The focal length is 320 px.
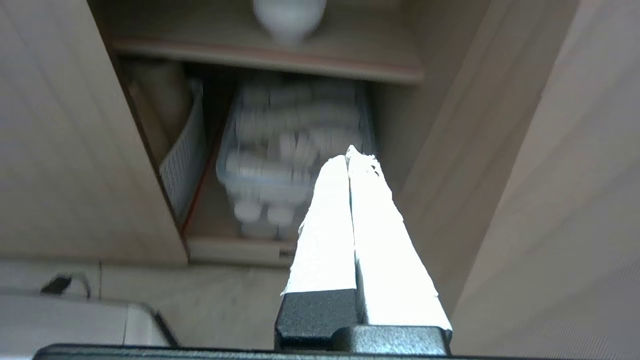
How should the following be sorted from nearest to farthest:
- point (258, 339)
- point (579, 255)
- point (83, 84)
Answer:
1. point (579, 255)
2. point (83, 84)
3. point (258, 339)

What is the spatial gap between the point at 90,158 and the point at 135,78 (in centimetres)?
21.2

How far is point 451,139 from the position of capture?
0.389 m

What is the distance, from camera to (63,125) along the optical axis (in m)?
0.411

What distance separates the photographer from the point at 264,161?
23.56 inches

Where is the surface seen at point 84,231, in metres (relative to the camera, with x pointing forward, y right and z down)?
(0.610, -0.458, 0.095)

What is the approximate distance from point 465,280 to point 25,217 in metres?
0.732

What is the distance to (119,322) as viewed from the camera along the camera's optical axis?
452mm

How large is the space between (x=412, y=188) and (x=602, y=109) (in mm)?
298

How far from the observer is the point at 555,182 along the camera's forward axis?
9.76 inches

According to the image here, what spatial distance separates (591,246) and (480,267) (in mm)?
127

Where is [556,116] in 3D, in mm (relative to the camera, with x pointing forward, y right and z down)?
(245, 180, -50)

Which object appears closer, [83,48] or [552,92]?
[552,92]

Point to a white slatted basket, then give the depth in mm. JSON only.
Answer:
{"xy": [182, 160], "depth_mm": 684}

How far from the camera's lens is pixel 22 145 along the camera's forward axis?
439mm

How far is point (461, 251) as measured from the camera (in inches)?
14.57

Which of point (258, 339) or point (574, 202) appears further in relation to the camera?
point (258, 339)

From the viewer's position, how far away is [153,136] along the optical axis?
1.994 feet

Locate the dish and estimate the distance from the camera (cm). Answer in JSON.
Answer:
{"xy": [289, 15], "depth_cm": 45.0}
